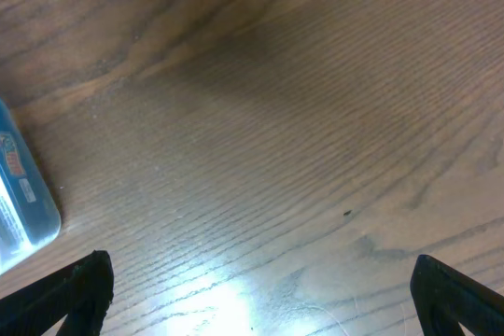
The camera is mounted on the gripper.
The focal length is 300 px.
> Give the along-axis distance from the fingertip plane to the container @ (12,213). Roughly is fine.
Roughly 8 cm
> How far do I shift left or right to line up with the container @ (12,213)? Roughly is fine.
15 cm left
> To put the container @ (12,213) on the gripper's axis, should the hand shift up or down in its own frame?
Down
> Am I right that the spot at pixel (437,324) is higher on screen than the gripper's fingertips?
No
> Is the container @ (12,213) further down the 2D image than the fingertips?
No
